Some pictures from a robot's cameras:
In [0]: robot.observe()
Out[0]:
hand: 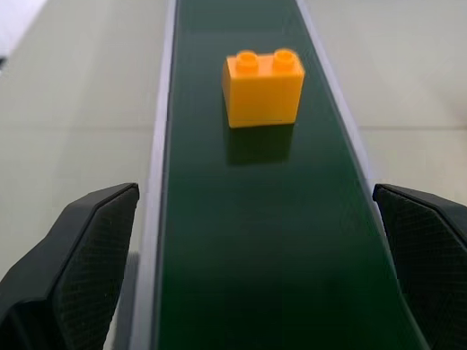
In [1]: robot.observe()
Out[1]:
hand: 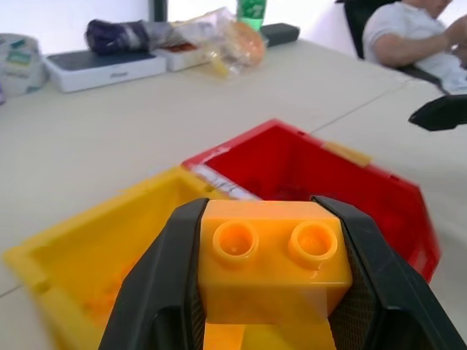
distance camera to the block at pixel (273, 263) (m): 0.071
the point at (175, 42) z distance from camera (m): 0.622
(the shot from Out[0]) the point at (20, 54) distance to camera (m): 0.324
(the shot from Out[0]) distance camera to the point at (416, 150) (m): 0.253
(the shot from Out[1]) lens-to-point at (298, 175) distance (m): 0.321
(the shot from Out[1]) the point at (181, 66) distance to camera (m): 0.620
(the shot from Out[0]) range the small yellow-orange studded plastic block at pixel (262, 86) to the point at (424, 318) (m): 0.097
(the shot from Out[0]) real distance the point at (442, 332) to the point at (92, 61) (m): 0.328
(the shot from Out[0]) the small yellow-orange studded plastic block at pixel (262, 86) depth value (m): 0.142
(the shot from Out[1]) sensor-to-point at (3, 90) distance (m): 0.457
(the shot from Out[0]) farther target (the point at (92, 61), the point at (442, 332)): point at (92, 61)
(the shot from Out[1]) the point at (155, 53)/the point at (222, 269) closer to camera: point at (222, 269)
